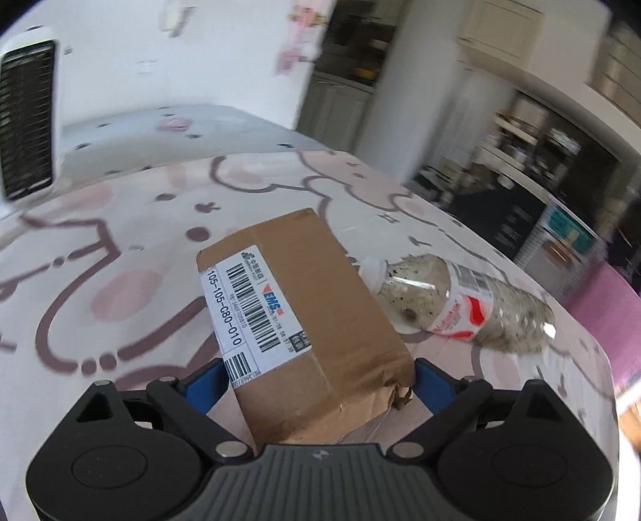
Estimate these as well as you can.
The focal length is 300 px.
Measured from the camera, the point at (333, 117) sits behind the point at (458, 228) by 162.2cm.
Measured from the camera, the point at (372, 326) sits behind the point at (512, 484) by 8.8cm.
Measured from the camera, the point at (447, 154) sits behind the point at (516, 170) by 54.9cm.
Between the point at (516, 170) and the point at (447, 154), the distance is 67.8cm.
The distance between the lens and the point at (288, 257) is 15.4cm.
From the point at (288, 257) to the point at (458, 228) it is 45.6cm.
